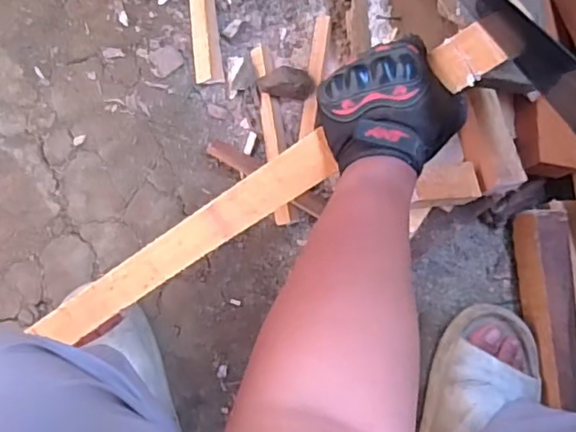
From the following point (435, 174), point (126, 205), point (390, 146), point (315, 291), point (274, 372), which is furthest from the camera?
point (126, 205)

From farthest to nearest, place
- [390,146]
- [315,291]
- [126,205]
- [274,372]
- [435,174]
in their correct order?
[126,205], [435,174], [390,146], [315,291], [274,372]

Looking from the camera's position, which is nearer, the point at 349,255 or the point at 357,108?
the point at 349,255

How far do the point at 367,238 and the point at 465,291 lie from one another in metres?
0.412

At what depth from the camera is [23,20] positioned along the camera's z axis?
2.263 feet

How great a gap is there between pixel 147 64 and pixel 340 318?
495 mm

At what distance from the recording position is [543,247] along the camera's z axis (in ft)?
2.266

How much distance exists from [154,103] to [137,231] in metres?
0.160

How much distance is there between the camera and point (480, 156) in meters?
0.658

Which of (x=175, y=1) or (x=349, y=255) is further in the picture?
(x=175, y=1)

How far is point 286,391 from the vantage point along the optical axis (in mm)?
287

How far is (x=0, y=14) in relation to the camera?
686mm

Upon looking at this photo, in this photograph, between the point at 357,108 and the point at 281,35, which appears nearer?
the point at 357,108

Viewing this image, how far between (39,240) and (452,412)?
1.697 feet

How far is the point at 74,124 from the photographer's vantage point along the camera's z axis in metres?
0.689

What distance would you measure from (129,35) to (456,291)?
1.722 feet

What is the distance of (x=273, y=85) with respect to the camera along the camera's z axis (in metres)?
0.693

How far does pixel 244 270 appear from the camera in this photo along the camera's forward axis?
2.335ft

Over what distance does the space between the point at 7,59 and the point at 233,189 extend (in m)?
0.373

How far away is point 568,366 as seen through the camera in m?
0.674

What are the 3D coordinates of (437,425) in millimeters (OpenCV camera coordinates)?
(170, 238, 677)

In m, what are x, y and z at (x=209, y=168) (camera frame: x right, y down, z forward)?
(-0.099, -0.059, 0.711)

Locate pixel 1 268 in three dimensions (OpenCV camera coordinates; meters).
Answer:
(-0.342, 0.063, 0.672)
